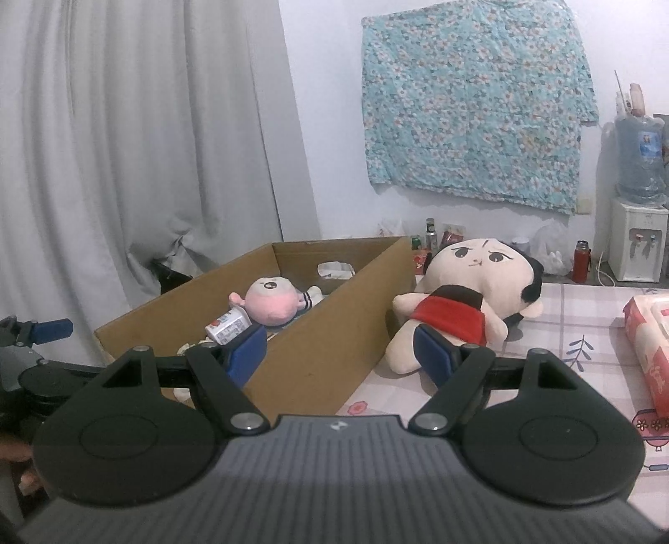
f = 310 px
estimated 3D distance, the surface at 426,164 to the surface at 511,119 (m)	0.51
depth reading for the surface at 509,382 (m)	0.08
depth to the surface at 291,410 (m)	0.22
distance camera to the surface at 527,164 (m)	1.25
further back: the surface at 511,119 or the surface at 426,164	surface at 426,164
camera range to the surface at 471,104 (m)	1.28
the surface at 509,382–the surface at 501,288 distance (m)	0.21
